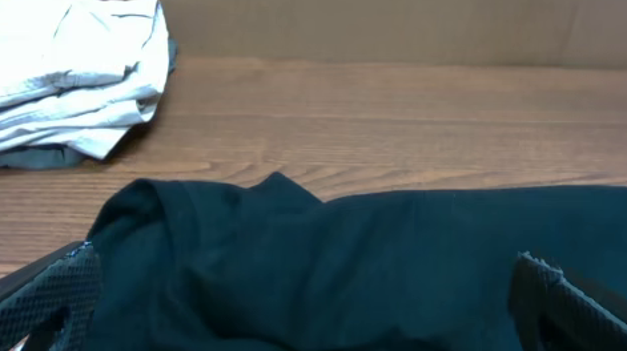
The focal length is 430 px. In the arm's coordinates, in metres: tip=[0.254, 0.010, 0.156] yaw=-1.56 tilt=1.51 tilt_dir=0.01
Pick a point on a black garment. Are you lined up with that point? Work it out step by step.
Black garment: pixel (386, 265)
Going straight down, the gripper lands: below the picture
Offset right in the picture ≈ 0.054 m
Offset up in the picture ≈ 0.114 m
Picture right, in the arm's axes = (cos(yaw), sin(yaw)) = (cos(-1.56), sin(-1.56)) = (0.011, -1.000)
Picture up, in the arm's axes = (-sin(yaw), cos(yaw)) = (1.000, 0.011)
Move = offset right × picture right + offset up × picture up = 0.054 × (0.011, -1.000) + 0.114 × (1.000, 0.011) = (0.115, -0.053) m
Goal = tip + move = (0.254, 0.010) + (0.115, -0.053) = (0.369, -0.043) m
Distance to move = √(0.115² + (-0.053)²) = 0.127 m
Lined up (within 0.02 m)? 0.127 ≥ 0.02, so no
